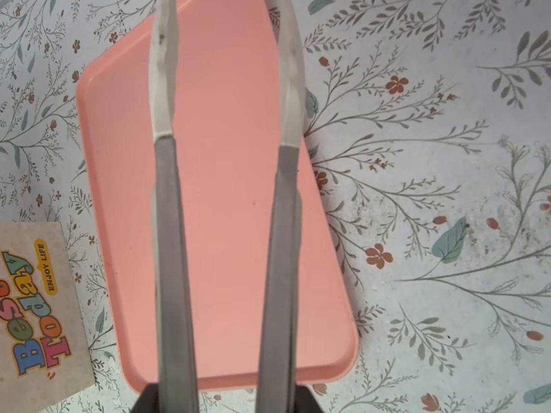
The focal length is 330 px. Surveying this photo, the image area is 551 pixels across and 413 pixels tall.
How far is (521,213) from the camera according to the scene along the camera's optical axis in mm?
247

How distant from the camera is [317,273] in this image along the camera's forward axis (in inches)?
11.39

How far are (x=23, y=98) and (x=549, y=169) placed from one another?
2.064 ft

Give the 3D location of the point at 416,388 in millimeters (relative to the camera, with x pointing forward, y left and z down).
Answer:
(262, -103, 127)

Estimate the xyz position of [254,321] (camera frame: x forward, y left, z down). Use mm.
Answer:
(309, 21, 101)

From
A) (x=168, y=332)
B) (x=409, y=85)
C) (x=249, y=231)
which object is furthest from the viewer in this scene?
(x=249, y=231)

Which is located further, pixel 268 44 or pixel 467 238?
pixel 268 44

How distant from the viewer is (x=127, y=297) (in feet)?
1.21

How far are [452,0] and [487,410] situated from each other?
0.899ft

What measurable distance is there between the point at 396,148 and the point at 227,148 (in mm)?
149

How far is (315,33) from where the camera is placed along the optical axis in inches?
11.98

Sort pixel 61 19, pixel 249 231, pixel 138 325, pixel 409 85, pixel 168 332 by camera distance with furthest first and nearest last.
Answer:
1. pixel 61 19
2. pixel 138 325
3. pixel 249 231
4. pixel 409 85
5. pixel 168 332

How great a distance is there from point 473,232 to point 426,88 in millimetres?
105

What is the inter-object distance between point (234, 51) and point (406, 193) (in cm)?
20.2

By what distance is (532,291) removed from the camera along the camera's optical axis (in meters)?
0.24

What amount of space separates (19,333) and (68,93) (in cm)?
29.9

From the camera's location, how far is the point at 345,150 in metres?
0.29

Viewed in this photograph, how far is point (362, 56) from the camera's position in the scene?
289mm

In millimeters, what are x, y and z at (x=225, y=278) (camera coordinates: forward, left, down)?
(321, 51, 66)

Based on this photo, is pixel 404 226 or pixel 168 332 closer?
pixel 168 332

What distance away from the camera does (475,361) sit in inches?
9.87

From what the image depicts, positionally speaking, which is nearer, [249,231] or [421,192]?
[421,192]

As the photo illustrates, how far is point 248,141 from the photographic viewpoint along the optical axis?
318 millimetres
